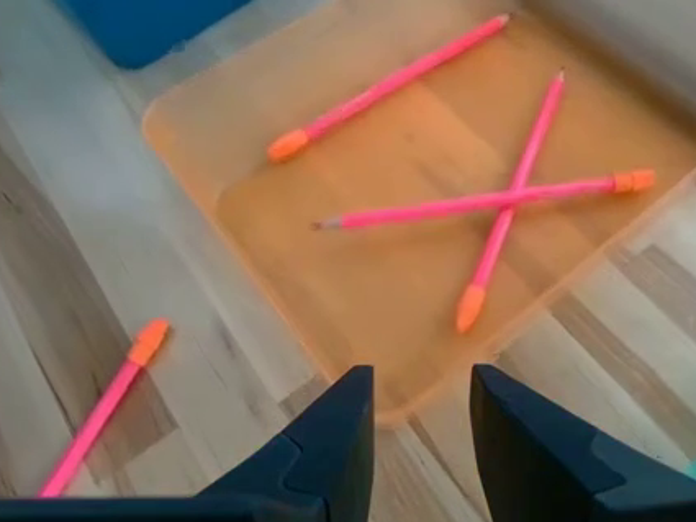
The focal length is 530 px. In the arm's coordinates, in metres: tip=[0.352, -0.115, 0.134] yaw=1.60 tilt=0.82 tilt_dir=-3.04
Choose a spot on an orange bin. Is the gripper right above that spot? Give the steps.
Orange bin: at (683, 81)
Going straight down, the gripper lands at: (426, 479)
Gap right in the image ≈ 0.149 m
Gap up in the image ≈ 0.207 m
Image right, in the arm's axes = (cos(yaw), sin(yaw)) = (cos(1.60), sin(1.60)) = (-0.029, 1.000)
Image up, in the arm's axes = (-sin(yaw), cos(yaw)) = (-1.000, -0.029)
Move = gap right * image right + gap up * image up = 0.149 * (-0.029, 1.000) + 0.207 * (-1.000, -0.029) = (-0.211, 0.143) m
Target = tip + move = (0.352, -0.115) + (-0.211, 0.143) = (0.141, 0.028) m
Distance to move = sqrt((-0.211)^2 + 0.143^2) = 0.255 m
Lined up (within 0.02 m)? 0.255 >= 0.02, so no
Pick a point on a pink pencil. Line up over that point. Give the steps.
Pink pencil: at (290, 144)
Going straight down, the gripper lands at: (426, 479)
Gap right in the image ≈ -0.073 m
Gap up in the image ≈ 0.181 m
Image right, in the arm's axes = (cos(yaw), sin(yaw)) = (cos(1.60), sin(1.60)) = (-0.029, 1.000)
Image up, in the arm's axes = (-sin(yaw), cos(yaw)) = (-1.000, -0.029)
Move = gap right * image right + gap up * image up = -0.073 * (-0.029, 1.000) + 0.181 * (-1.000, -0.029) = (-0.179, -0.078) m
Target = tip + move = (0.352, -0.115) + (-0.179, -0.078) = (0.173, -0.193) m
Distance to move = sqrt((-0.179)^2 + (-0.078)^2) = 0.195 m
Already lined up (within 0.02 m)? 0.195 >= 0.02, so no
